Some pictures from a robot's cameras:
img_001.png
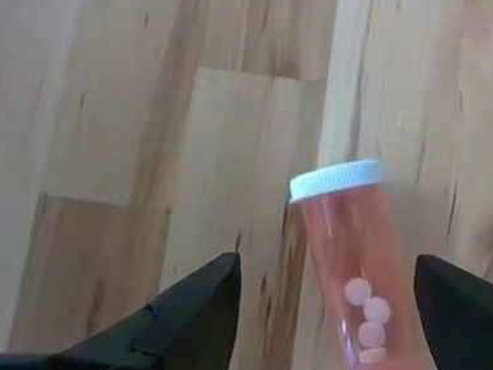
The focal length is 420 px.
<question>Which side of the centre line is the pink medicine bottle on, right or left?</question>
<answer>right</answer>
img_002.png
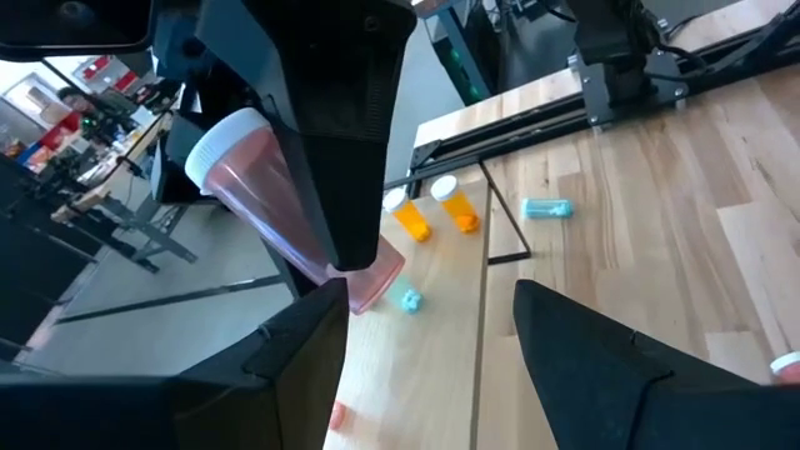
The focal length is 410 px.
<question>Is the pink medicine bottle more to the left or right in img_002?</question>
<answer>left</answer>
